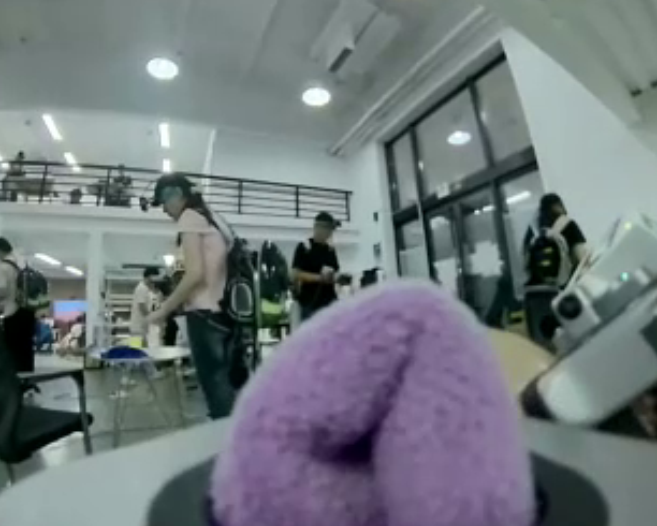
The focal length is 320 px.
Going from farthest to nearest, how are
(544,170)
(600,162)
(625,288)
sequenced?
1. (544,170)
2. (600,162)
3. (625,288)

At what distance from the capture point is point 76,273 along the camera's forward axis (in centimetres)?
576.9

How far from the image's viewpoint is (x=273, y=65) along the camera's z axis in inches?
229.39

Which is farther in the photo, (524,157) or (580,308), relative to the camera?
(524,157)

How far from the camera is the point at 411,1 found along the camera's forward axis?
4.241m

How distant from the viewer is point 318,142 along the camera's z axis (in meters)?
7.293

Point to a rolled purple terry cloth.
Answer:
(378, 449)

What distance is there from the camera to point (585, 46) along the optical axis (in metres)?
1.649

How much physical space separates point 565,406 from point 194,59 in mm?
7204

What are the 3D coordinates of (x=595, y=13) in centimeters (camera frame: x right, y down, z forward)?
(185.1, -175.1, 144.8)

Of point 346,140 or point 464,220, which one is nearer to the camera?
point 464,220

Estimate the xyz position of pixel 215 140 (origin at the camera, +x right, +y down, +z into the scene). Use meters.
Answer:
(-2.449, -2.587, 6.530)

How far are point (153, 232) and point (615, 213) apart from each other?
6755 mm

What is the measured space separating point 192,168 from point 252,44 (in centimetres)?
321.3

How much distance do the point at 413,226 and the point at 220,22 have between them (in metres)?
5.302

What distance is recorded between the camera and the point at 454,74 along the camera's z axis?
464.4cm

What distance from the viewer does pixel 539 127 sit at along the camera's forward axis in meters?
3.452

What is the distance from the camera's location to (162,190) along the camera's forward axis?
159.5cm
